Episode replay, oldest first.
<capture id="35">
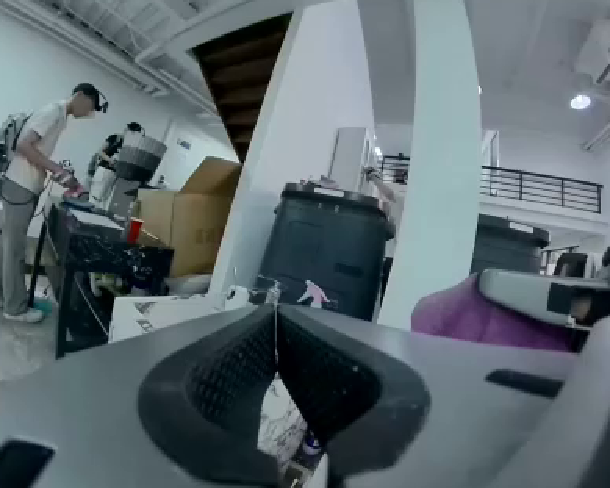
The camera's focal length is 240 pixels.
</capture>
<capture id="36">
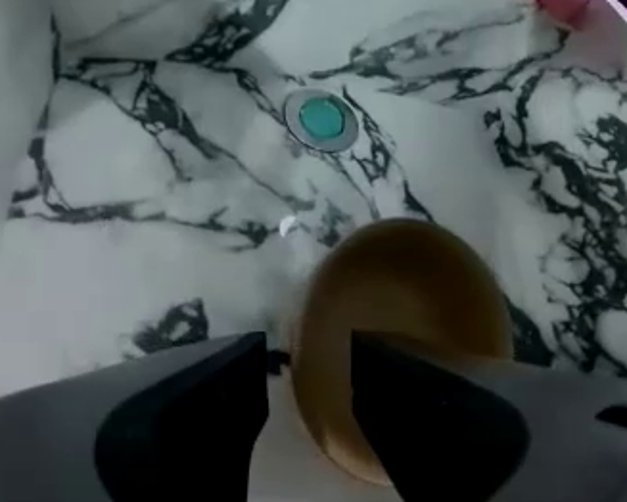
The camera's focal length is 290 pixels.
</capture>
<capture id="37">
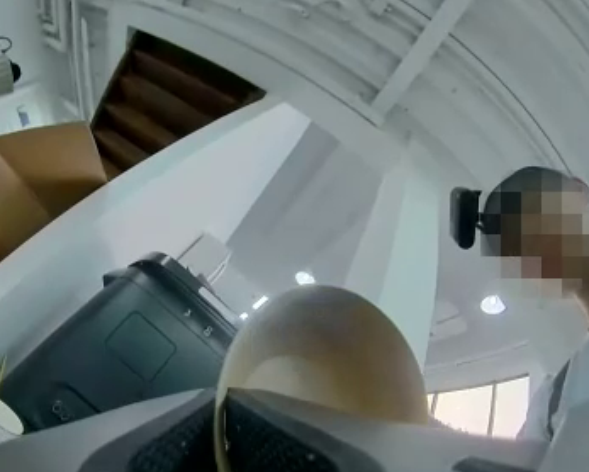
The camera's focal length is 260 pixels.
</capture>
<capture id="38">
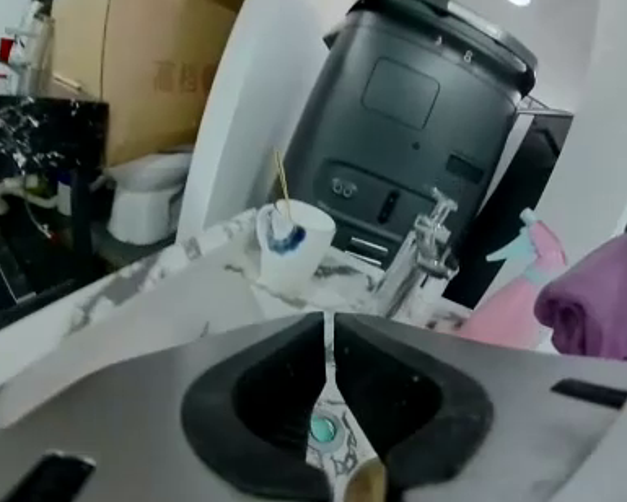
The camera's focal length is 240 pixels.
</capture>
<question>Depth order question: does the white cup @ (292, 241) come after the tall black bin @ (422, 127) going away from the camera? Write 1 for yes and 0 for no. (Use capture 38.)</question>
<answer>0</answer>
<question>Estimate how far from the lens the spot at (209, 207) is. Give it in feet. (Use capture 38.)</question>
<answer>About 2.2 feet</answer>
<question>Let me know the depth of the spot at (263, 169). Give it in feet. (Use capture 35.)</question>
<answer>About 4.1 feet</answer>
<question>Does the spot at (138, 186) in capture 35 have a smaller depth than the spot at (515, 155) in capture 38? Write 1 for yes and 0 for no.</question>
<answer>0</answer>
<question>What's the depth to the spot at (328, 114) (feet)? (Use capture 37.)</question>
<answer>About 5.3 feet</answer>
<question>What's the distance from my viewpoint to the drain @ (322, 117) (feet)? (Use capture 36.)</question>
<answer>About 0.6 feet</answer>
